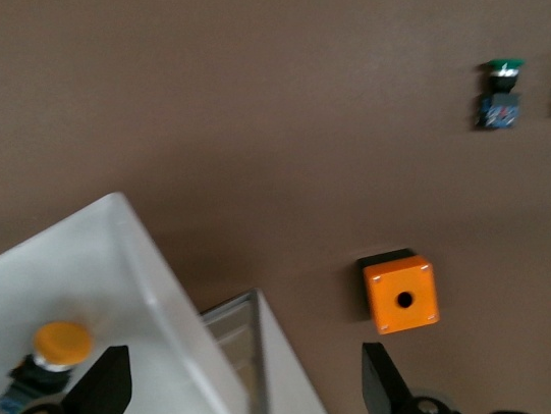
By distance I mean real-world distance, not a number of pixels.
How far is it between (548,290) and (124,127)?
1.983ft

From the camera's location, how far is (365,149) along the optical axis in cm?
49.4

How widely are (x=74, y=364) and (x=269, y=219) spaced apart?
11.14 inches

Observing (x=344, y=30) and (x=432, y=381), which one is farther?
(x=432, y=381)

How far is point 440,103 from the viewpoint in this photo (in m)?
0.486

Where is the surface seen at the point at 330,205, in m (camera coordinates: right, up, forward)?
(0.070, 0.002, 0.507)

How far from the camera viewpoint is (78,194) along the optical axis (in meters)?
0.491

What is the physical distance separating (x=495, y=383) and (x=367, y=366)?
55.7cm

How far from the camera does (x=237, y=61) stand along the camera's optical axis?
0.467 m

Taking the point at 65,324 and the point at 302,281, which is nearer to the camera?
the point at 65,324

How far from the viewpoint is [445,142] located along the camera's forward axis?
496 mm

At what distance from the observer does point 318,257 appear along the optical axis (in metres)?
0.521

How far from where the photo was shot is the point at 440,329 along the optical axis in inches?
21.67

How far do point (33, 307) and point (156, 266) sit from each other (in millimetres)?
102

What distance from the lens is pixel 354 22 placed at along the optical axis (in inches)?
18.22

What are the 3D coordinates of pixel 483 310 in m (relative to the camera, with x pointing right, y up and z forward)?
(0.289, -0.144, 0.547)

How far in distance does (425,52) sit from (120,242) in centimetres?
40.8

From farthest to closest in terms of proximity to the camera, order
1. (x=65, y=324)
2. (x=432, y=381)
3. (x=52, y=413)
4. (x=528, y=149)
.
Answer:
1. (x=432, y=381)
2. (x=528, y=149)
3. (x=65, y=324)
4. (x=52, y=413)

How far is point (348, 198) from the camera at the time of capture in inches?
19.93

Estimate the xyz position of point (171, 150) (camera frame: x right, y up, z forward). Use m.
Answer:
(-0.128, 0.070, 0.484)

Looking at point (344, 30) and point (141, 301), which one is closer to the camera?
point (141, 301)

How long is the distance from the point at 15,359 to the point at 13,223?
258 millimetres

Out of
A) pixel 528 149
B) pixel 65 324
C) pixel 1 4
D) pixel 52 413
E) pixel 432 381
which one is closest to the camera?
pixel 52 413
